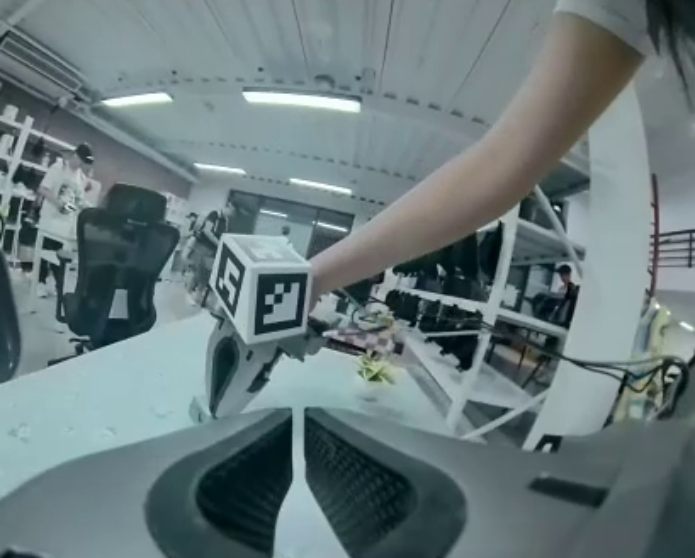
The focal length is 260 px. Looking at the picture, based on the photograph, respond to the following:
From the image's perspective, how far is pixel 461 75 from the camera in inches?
75.35

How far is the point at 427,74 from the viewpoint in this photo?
2.005 metres

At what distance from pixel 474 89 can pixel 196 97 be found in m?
3.163

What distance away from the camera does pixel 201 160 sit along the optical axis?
4.385 meters

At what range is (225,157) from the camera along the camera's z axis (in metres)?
4.417

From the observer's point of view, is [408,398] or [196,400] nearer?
[196,400]

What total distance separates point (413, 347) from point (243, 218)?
392.7cm

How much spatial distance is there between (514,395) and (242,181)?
505.2 centimetres

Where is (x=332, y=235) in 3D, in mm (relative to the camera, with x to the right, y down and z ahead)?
(-263, -784, 4604)

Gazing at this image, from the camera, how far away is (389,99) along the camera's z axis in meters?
2.476

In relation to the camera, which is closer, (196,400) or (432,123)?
(196,400)

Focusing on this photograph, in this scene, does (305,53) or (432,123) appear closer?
(305,53)

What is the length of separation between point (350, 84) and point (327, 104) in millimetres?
452

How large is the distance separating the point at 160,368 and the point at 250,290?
307 mm

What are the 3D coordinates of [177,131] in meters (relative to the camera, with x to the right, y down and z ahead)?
(-3.061, -2.825, 3.730)

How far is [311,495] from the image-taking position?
21.6cm

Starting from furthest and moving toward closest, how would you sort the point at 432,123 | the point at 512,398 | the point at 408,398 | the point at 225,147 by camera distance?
the point at 225,147, the point at 432,123, the point at 512,398, the point at 408,398

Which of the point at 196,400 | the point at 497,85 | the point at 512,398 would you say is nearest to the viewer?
the point at 196,400

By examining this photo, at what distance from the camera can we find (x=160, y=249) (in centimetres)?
110.4

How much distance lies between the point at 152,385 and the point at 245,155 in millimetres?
5177

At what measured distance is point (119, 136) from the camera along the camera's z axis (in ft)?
10.196

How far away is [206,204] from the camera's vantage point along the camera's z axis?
4.493m

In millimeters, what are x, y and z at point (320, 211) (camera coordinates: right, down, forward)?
(-474, -1233, 4600)
